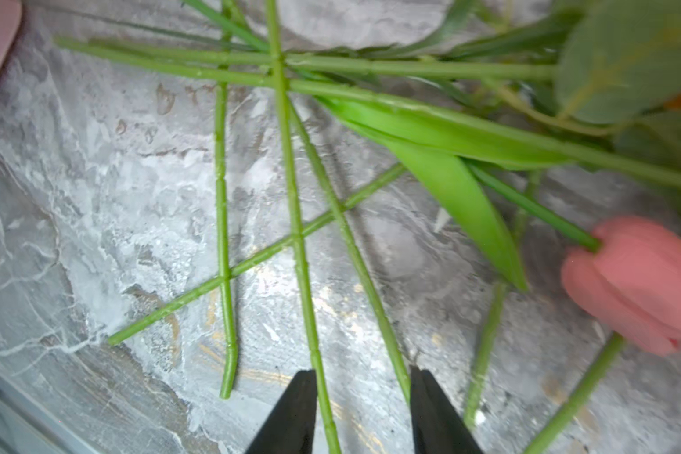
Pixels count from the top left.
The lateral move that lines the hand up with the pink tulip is 9.1 centimetres to the right.
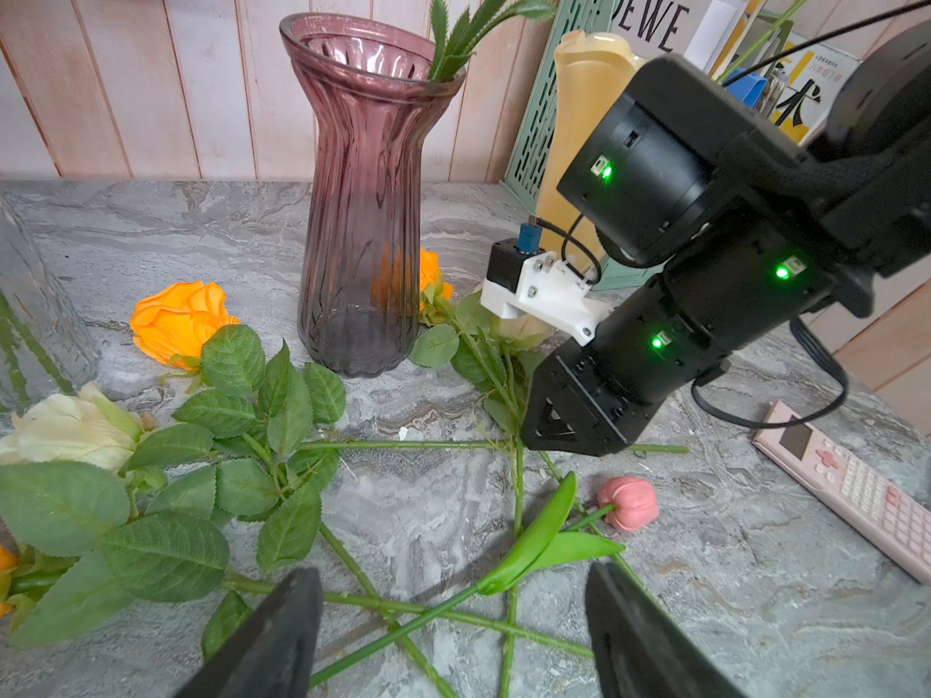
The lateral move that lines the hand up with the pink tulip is 12.7 centimetres to the right.
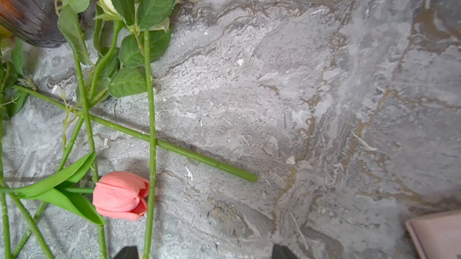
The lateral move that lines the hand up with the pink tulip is 6.8 centimetres to the left.
